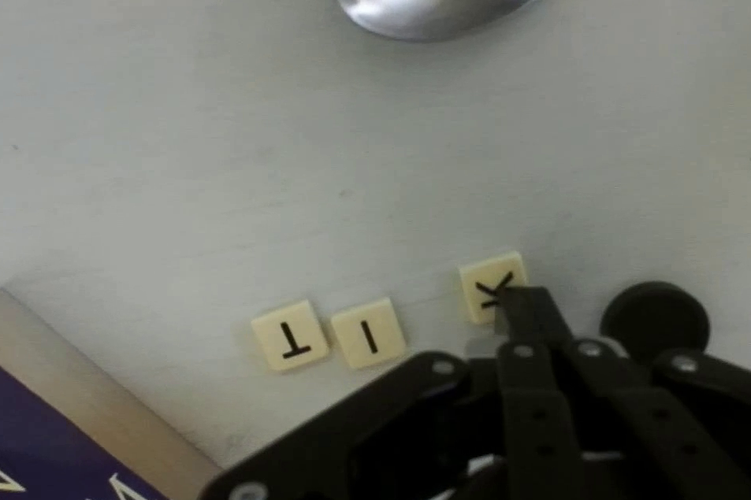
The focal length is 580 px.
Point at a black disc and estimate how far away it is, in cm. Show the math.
Position in the image: (655, 319)
Endpoints: (601, 334), (704, 308)
Size in the image = sqrt((704 - 601)^2 + (334 - 308)^2) = 106 px
Real size: about 3.1 cm
Depth = focal length * real size / size in the image = 580 * 3.1 / 106 = 17.0 cm
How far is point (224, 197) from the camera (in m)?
0.163
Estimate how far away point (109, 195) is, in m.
0.162
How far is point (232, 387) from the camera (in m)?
0.181
